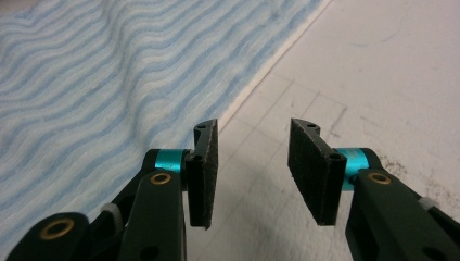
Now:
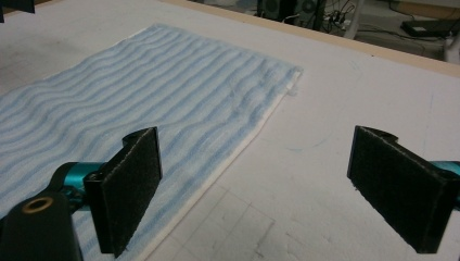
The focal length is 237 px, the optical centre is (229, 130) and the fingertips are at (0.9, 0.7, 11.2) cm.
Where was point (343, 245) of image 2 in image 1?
[423, 126]
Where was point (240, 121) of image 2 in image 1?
[280, 24]
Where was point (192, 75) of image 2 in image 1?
out of view
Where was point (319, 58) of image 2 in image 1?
out of view
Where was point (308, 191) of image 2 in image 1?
[380, 82]
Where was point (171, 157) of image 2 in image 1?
[212, 58]
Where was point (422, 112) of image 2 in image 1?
out of view
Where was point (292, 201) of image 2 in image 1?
[363, 90]
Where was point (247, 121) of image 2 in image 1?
[288, 24]
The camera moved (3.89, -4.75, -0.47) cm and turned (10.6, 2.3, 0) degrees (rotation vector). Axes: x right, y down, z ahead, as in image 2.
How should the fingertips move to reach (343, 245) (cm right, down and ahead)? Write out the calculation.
Same point in image 1: (423, 126)
Lens distortion: small
With the camera's turn undone = (423, 126) rotated by (-10.6, -2.3, 0) degrees = (410, 170)
Parallax in y = 170 - 245 = -75 px
Pixels from centre = 170 - 130 = 40 px
Depth = (focal length * move down - pixels from centre * move ahead) / parallax = (237 * (-4.75) - 40 * (-0.47)) / (-75) = (-1125.75 - (-18.8)) / (-75) = -1106.95 / (-75) = 14.8 cm
Right of the camera = (x - centre x) * depth / focal length = (343 - 229) * 14.8 / 237 = 7.1 cm
Down from the camera = (y - centre y) * depth / focal length = (245 - 130) * 14.8 / 237 = 7.2 cm
From the fingertips = (right, down, depth) - fingertips = (7.1, 7.2, 14.8) - (0.9, 0.7, 11.2) = (6.2, 6.5, 3.6) cm
Would the fingertips close on that exact spot? no
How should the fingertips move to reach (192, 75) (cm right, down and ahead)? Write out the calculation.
Same point in image 1: out of view, so can't triangulate
Depth: about 28.3 cm
Right of the camera = (x - centre x) * depth / focal length = (192 - 229) * 28.3 / 237 = -4.4 cm
Down from the camera = (y - centre y) * depth / focal length = (75 - 130) * 28.3 / 237 = -6.6 cm
From the fingertips = (right, down, depth) - fingertips = (-4.4, -6.6, 28.3) - (0.9, 0.7, 11.2) = (-5.3, -7.3, 17.1) cm
Would the fingertips close on that exact spot? no
